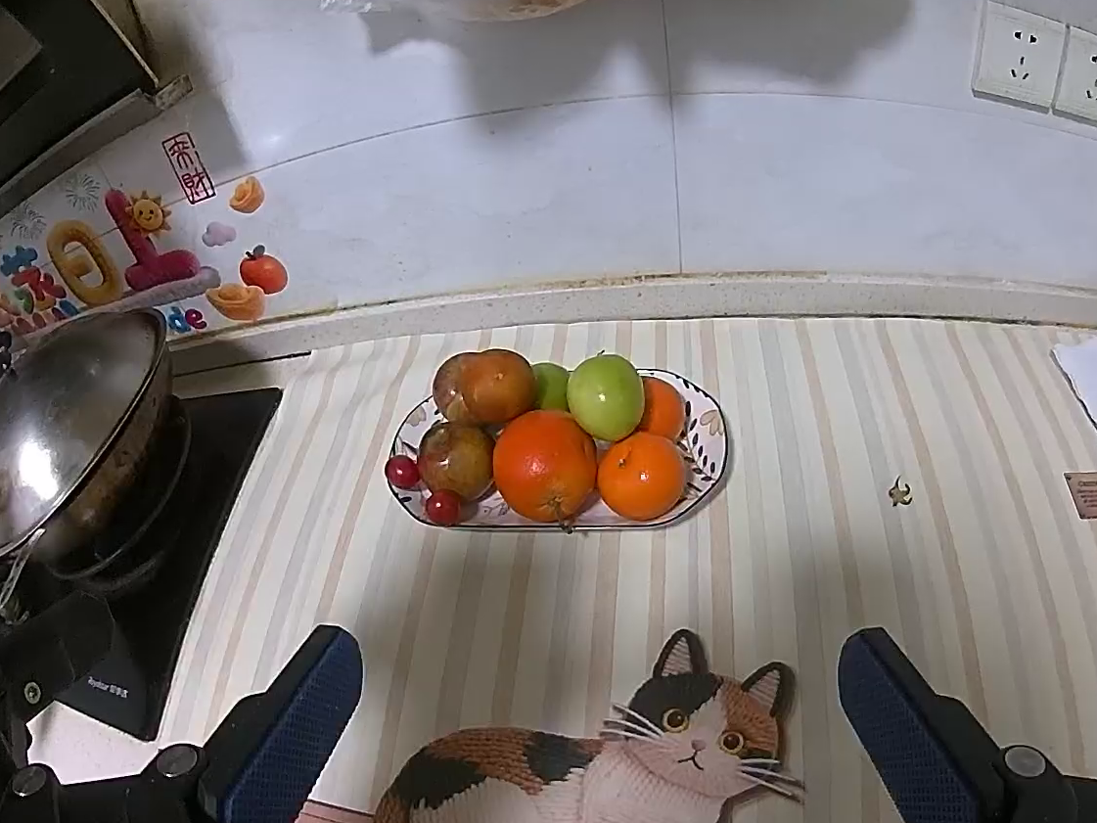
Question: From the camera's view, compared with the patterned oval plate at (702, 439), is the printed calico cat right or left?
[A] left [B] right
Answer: A

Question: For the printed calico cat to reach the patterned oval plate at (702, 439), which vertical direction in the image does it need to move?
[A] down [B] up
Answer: B

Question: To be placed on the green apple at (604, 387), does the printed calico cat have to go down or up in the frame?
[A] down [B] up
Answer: B

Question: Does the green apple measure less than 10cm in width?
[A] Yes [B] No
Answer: A

